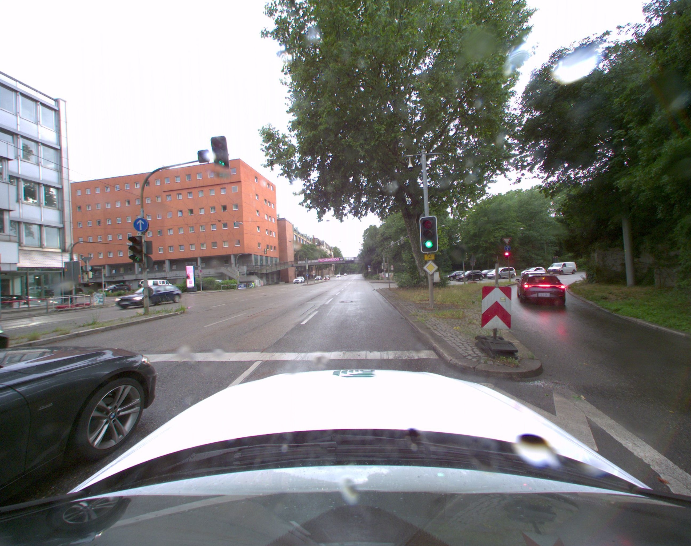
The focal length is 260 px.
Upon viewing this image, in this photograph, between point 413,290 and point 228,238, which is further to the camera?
point 228,238

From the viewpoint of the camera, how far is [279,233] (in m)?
78.7

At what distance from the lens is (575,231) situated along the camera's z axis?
865 inches

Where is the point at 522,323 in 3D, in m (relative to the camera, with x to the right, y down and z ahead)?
(5.08, 1.52, 7.65)

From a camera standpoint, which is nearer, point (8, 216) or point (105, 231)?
point (8, 216)

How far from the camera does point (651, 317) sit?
8.17 meters

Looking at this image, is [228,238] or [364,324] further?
[228,238]

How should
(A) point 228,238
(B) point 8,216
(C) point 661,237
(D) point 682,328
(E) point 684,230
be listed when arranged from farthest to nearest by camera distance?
(A) point 228,238 > (B) point 8,216 > (C) point 661,237 > (E) point 684,230 > (D) point 682,328

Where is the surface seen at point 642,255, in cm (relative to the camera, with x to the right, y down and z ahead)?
(1870, -102, 1655)

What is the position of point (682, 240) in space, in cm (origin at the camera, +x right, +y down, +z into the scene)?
(1180, -108, 919)

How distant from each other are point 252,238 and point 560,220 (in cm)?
5541

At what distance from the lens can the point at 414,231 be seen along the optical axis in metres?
22.5

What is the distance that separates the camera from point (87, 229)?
6315cm

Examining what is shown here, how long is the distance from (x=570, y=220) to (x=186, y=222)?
220 feet

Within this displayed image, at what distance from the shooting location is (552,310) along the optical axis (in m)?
10.0

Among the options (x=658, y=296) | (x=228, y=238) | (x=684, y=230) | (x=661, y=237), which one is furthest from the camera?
(x=228, y=238)

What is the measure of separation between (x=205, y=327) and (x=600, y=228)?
2543 cm

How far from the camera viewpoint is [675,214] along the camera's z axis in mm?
7489

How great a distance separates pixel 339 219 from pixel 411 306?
56.3 ft

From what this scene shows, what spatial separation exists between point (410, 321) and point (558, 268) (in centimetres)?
4503

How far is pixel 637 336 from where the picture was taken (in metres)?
6.34

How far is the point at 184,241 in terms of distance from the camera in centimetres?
5868

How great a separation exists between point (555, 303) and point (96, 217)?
88597 millimetres
